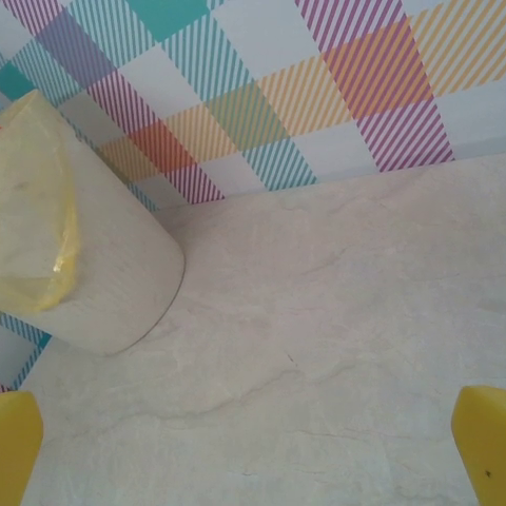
Question: Determine whether the bin @ column 64, row 242 is within 0.9 metres of the end-effector fingertips. Yes or no?
Answer: Yes.

